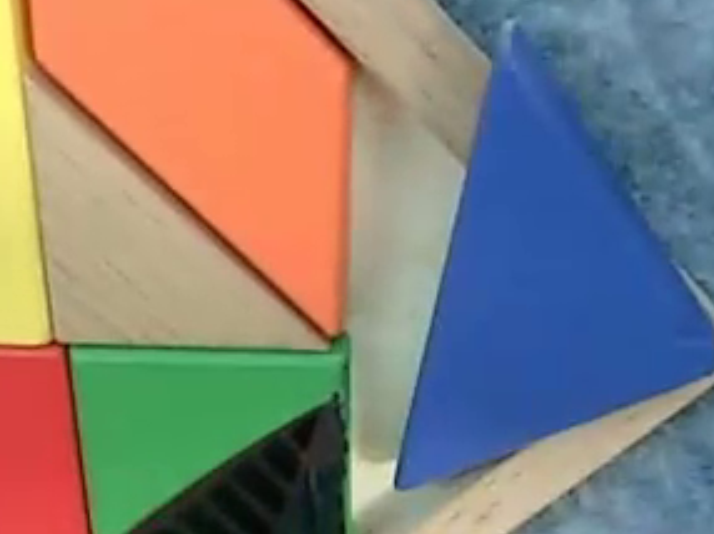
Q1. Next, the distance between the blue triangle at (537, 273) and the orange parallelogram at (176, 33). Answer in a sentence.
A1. The 3D distance between the blue triangle at (537, 273) and the orange parallelogram at (176, 33) comes to 0.048 m.

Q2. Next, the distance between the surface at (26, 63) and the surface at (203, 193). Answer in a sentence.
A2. The 3D distance between the surface at (26, 63) and the surface at (203, 193) comes to 0.024 m.

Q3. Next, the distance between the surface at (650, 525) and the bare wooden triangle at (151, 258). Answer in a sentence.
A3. The 3D distance between the surface at (650, 525) and the bare wooden triangle at (151, 258) comes to 0.080 m.

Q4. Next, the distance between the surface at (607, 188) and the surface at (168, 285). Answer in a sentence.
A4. The 3D distance between the surface at (607, 188) and the surface at (168, 285) comes to 0.054 m.

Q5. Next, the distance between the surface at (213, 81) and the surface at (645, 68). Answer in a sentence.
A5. The 3D distance between the surface at (213, 81) and the surface at (645, 68) comes to 0.050 m.

